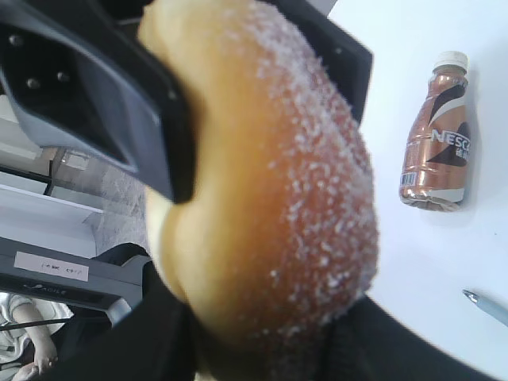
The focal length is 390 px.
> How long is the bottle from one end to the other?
169 mm
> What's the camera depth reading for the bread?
71 mm
